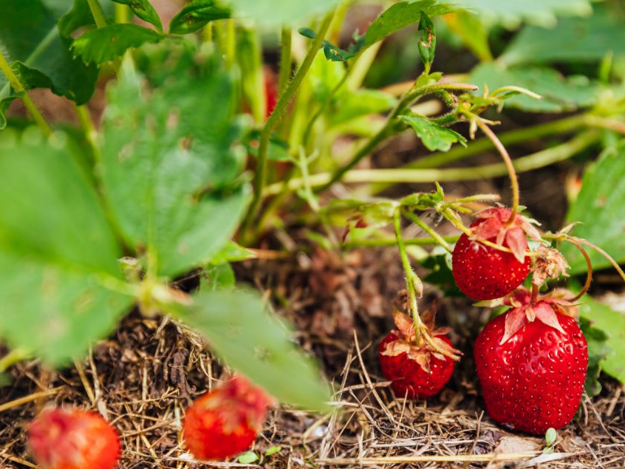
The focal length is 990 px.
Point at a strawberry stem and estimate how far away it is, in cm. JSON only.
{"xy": [408, 278], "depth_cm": 26.1}
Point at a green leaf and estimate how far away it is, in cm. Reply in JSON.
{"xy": [40, 251], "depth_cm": 20.3}
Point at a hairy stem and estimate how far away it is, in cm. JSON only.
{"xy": [279, 115], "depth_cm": 27.5}
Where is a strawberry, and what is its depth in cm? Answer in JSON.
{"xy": [531, 365], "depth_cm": 26.0}
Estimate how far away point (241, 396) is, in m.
0.23
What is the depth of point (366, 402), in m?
0.28
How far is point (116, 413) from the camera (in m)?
0.27
